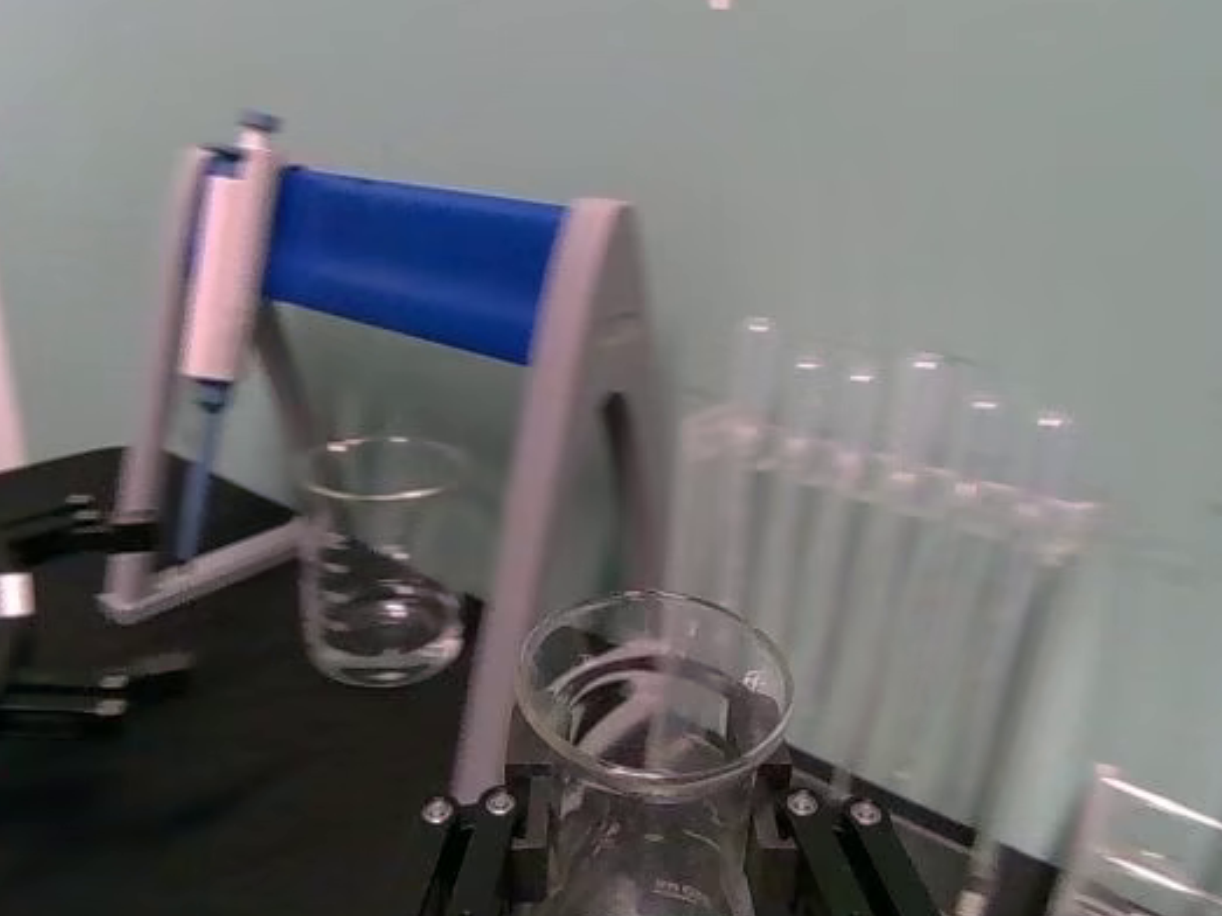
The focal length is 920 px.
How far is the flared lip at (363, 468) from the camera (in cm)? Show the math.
Real span ≈ 9.0 cm
Opposite edges: (300, 468), (466, 468)
Span in the image = 466 - 300 = 166 px
Depth = focal length * real span / span in the image = 920 * 9.0 / 166 = 49.9 cm
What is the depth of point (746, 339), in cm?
37.8
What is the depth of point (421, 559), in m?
0.486
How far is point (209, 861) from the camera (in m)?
0.382
